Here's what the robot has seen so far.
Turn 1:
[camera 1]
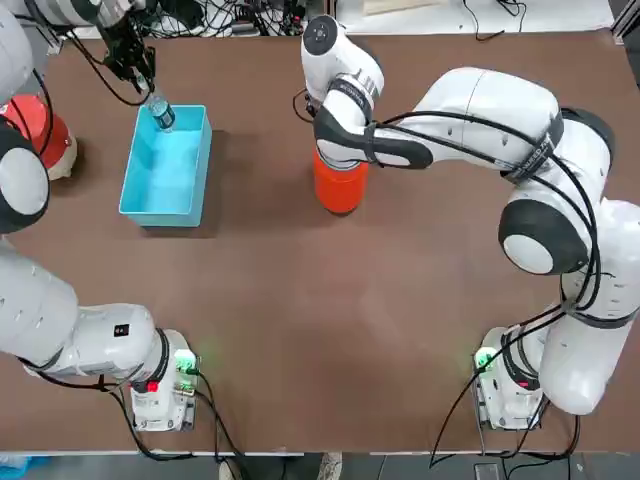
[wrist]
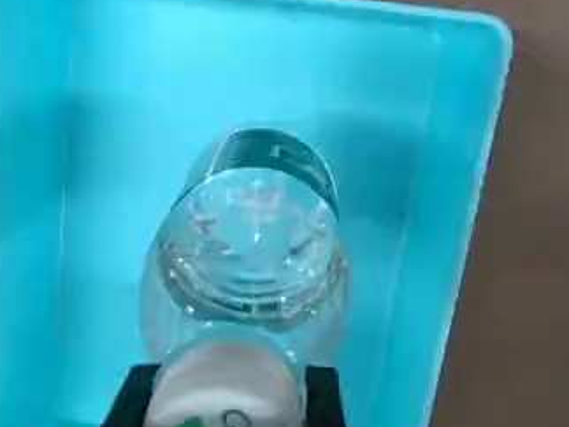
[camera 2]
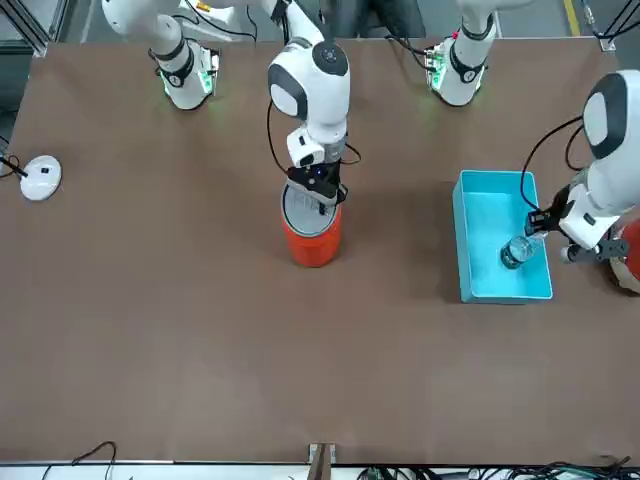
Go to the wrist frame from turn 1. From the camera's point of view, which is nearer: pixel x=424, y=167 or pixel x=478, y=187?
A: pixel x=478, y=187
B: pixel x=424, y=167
A: pixel x=478, y=187
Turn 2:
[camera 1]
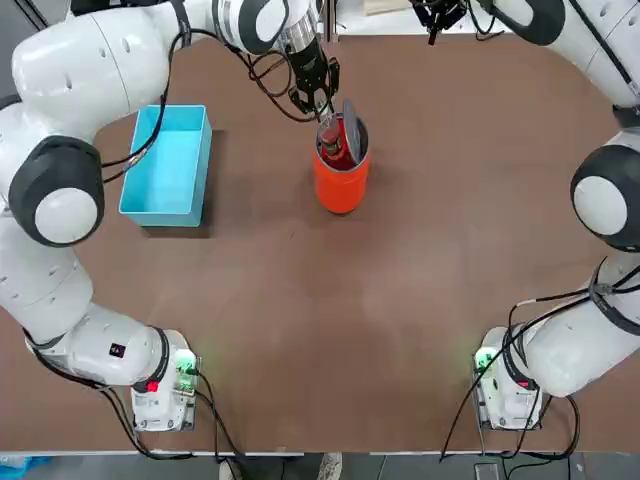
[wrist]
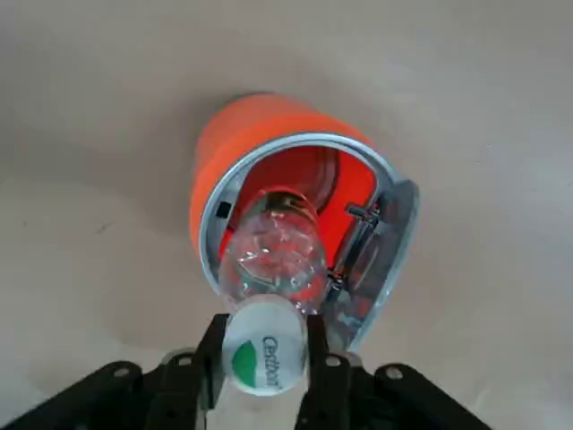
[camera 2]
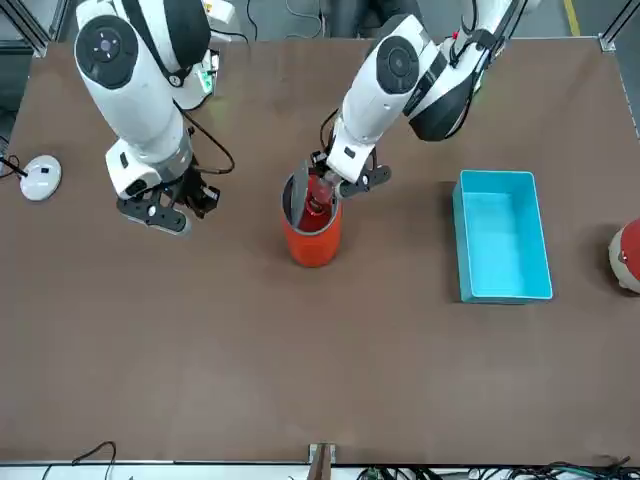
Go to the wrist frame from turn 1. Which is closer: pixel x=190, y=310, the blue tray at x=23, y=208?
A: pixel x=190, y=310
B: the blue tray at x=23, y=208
A: pixel x=190, y=310
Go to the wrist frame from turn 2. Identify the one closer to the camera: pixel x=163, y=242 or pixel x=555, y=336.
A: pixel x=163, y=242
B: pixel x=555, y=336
A: pixel x=163, y=242
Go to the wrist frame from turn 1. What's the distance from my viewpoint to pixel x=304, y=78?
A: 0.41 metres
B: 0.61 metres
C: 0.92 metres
A: 0.41 metres
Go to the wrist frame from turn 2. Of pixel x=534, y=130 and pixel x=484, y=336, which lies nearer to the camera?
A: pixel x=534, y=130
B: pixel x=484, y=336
A: pixel x=534, y=130
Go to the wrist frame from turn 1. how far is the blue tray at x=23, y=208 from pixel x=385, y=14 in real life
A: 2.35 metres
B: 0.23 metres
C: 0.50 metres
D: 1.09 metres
B: 0.23 metres
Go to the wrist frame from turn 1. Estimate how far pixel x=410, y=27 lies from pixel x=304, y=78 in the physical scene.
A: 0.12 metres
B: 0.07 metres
B: 0.07 metres
